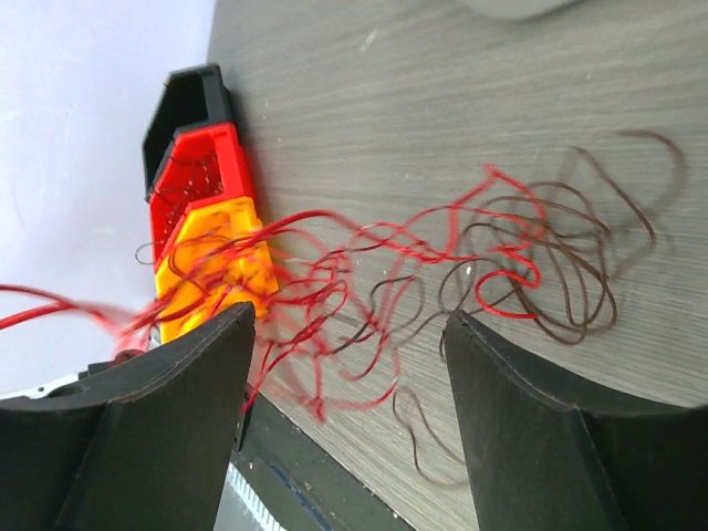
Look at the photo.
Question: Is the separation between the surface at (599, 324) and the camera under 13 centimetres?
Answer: No

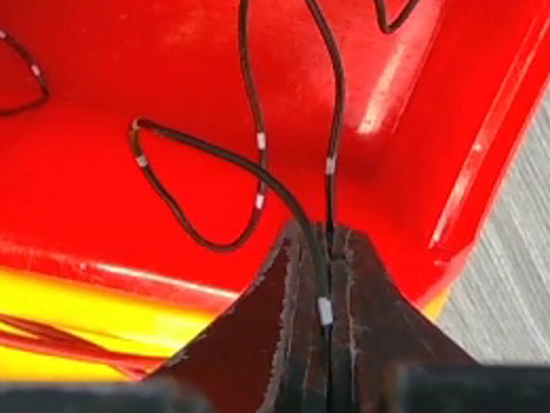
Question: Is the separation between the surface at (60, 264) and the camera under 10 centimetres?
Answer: No

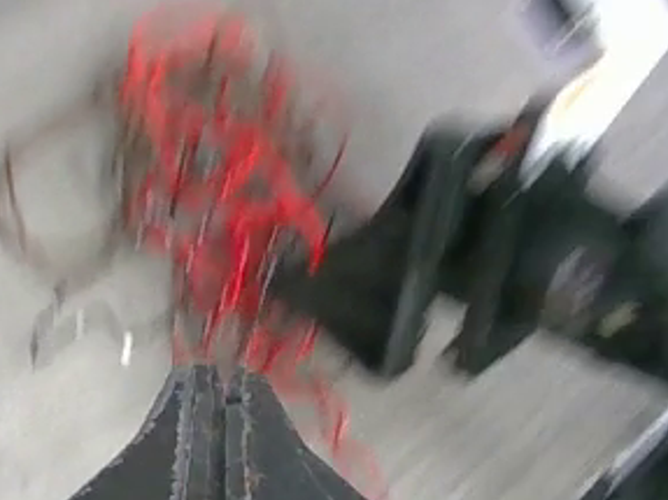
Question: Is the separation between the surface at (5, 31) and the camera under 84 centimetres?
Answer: Yes

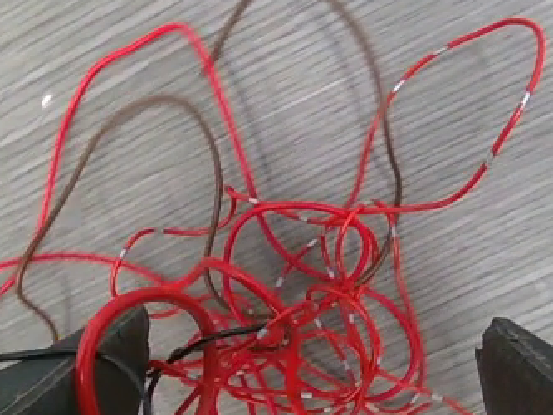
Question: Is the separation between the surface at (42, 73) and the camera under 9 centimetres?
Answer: No

